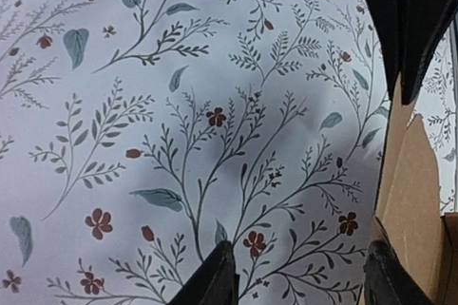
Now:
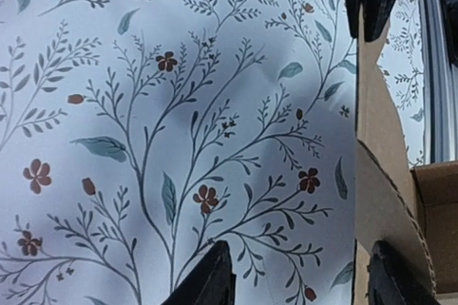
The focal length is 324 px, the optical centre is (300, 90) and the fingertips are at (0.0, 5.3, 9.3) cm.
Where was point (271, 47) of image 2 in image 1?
[312, 98]
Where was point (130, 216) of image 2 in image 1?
[186, 259]
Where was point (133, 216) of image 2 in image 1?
[189, 259]
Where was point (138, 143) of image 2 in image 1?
[192, 194]
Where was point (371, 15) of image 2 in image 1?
[408, 83]
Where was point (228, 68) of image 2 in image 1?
[273, 122]
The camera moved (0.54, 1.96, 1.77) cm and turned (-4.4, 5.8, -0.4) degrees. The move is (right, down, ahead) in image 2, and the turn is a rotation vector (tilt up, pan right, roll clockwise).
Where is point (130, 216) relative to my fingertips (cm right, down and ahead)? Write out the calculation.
In image 1: (186, 259)
Lens distortion: too large to triangulate
Depth ≈ 14.6 cm
Right of the camera ≈ -8.9 cm
Down from the camera ≈ 6.6 cm
From the fingertips = (right, down, depth) - fingertips = (-8.9, 6.6, 14.6) - (0.0, 5.3, 9.3) = (-8.9, 1.3, 5.3) cm
Between the fingers? no
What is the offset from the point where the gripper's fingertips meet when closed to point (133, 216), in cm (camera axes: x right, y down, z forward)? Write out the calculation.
In image 1: (189, 259)
Lens distortion: too large to triangulate
Depth ≈ 14.7 cm
Right of the camera ≈ -8.8 cm
Down from the camera ≈ 6.6 cm
From the fingertips = (right, down, depth) - fingertips = (-8.8, 6.6, 14.7) - (0.0, 5.3, 9.3) = (-8.8, 1.3, 5.4) cm
Between the fingers? no
